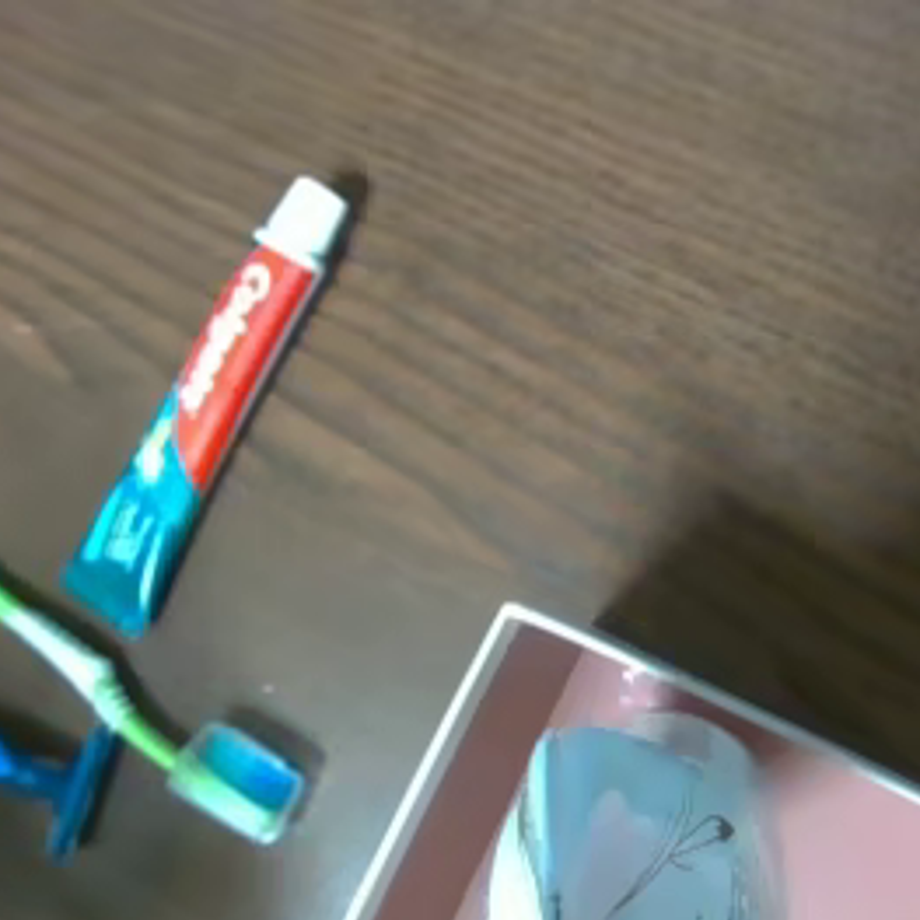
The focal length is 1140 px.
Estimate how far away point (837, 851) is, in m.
0.309
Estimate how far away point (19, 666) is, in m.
0.361
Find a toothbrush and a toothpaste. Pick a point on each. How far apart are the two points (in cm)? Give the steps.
Toothbrush: at (222, 746), depth ≈ 33.5 cm
Toothpaste: at (120, 571), depth ≈ 34.7 cm
Gap in the image plane ≈ 6.3 cm
Depth gap = 34.7 - 33.5 = 1.2 cm
Total distance = √(gap in the image plane² + depth gap²) = √(6.3² + 1.2²) = 6.4 cm
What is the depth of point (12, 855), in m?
0.357
